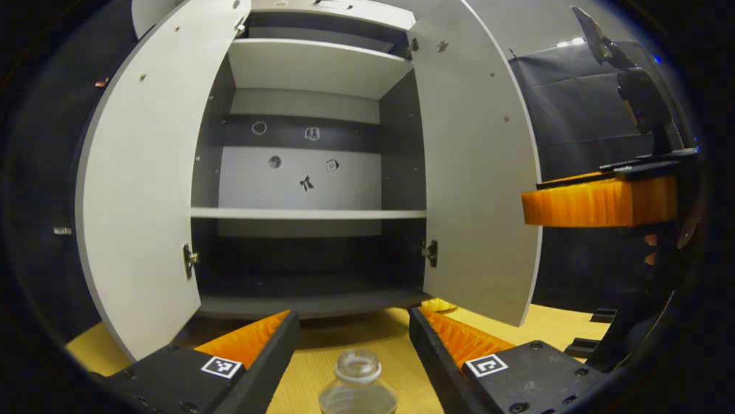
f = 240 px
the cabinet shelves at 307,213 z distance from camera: 38.0 centimeters
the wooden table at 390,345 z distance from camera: 45.2 centimeters
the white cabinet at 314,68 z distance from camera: 53.2 centimeters
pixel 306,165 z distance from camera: 65.8 centimeters
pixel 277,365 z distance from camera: 8.9 centimeters
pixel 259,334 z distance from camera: 10.3 centimeters
